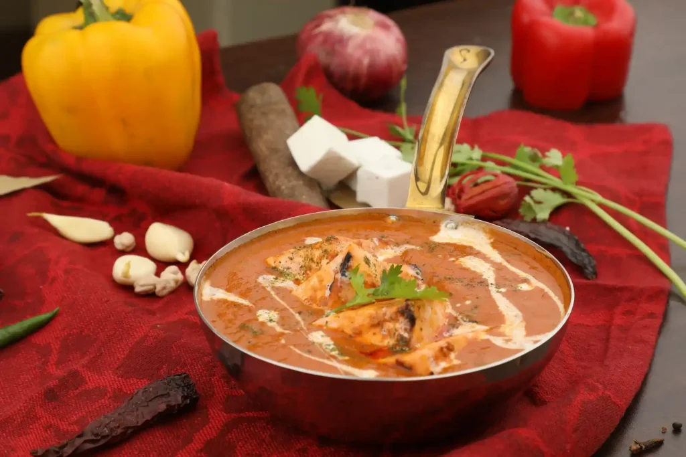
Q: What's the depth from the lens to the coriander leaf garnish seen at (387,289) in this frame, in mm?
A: 396 millimetres
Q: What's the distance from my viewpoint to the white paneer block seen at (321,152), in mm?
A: 569 millimetres
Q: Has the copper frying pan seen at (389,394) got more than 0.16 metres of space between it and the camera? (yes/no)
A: yes
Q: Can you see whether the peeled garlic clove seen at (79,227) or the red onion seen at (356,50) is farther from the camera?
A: the red onion
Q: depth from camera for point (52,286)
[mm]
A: 508 millimetres
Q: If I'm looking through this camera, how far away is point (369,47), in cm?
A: 69.5 centimetres
